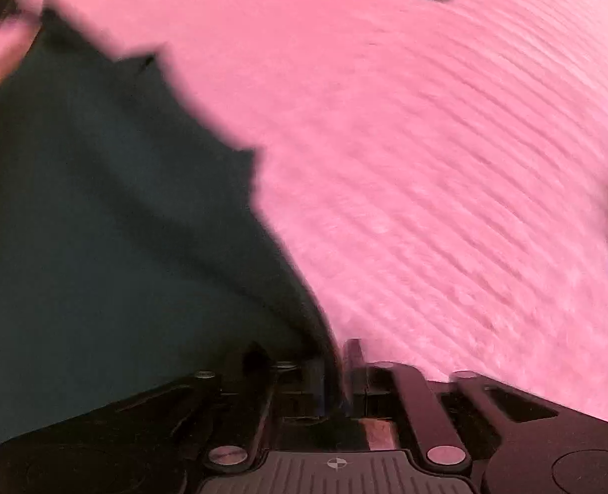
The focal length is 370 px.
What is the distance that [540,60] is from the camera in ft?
0.791

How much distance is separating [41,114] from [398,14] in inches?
11.28

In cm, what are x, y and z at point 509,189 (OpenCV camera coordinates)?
(12.8, -3.7, 20.7)

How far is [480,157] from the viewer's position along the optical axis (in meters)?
0.215

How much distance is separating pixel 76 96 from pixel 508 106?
300 millimetres

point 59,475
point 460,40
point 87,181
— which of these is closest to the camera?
point 59,475

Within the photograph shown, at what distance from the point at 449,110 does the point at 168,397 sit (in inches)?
9.30

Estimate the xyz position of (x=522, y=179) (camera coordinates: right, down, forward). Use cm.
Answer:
(14.0, -4.5, 20.8)

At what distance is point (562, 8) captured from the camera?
0.277 m

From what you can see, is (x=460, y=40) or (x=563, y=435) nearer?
(x=563, y=435)

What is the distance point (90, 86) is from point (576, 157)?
0.342m

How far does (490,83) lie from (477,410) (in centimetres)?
25.0

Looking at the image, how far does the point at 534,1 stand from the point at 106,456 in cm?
46.7

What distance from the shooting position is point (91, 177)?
0.609ft

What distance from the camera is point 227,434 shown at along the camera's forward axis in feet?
0.207

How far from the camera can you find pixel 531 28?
257 mm

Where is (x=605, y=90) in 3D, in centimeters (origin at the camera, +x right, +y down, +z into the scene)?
(27.1, -14.7, 23.4)

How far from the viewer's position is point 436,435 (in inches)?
2.37

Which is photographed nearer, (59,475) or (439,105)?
(59,475)

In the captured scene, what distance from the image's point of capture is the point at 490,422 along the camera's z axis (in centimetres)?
6.0

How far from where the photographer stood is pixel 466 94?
0.756 ft

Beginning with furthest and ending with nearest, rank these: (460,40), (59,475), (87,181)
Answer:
(460,40) → (87,181) → (59,475)
